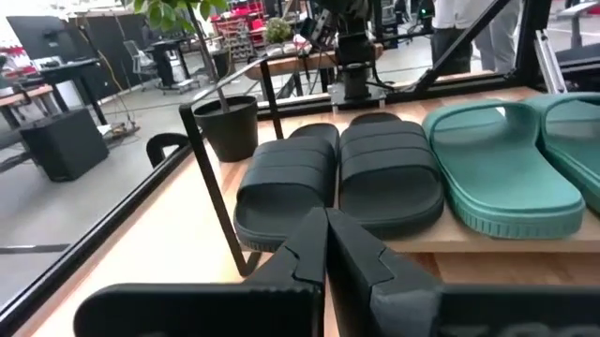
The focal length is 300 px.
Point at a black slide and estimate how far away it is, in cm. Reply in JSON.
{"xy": [288, 182], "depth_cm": 28.0}
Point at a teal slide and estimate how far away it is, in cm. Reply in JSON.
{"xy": [516, 200], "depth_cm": 24.0}
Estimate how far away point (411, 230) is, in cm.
25.3
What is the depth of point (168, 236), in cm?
40.1
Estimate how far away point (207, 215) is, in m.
0.428
